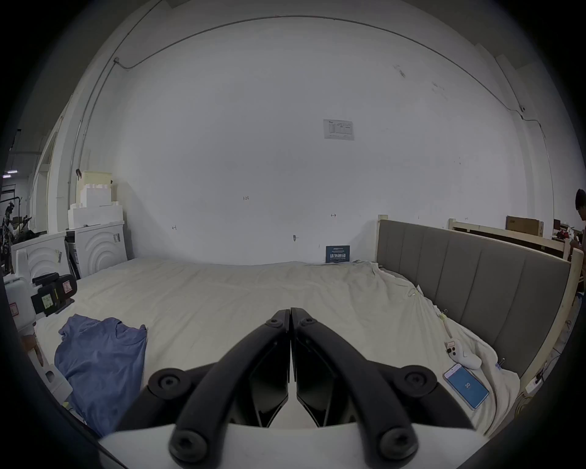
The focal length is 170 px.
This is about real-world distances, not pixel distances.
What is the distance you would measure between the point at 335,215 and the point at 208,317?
982 mm

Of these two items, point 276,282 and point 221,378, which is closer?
point 221,378

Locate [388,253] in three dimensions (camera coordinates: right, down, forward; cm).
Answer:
(56.0, 11.1, 92.2)

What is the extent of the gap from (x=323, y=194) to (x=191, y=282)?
38.72 inches

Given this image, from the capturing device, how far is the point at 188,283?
0.783 m

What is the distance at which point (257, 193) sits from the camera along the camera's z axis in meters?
1.162

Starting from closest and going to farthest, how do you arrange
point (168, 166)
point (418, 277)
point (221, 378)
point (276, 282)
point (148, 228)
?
1. point (221, 378)
2. point (418, 277)
3. point (276, 282)
4. point (168, 166)
5. point (148, 228)

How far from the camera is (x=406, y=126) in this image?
1.051m

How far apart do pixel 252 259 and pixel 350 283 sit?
0.723m

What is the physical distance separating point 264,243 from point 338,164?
76.3 centimetres

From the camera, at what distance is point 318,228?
3.921 feet

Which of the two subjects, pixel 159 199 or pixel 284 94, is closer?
pixel 284 94

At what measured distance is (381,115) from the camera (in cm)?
104.9

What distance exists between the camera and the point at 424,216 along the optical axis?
116.5cm

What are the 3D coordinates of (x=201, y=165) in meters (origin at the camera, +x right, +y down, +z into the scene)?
(-0.692, -0.527, 1.130)

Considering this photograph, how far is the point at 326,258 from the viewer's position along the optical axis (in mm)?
1221

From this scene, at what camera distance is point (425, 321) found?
16.10 inches

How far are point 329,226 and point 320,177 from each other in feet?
1.140

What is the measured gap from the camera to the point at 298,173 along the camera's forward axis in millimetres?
1141

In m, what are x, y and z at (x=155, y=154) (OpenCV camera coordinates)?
(-1.224, -0.712, 1.108)

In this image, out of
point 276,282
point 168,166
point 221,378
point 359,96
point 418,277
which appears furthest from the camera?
point 168,166

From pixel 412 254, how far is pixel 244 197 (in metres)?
1.077
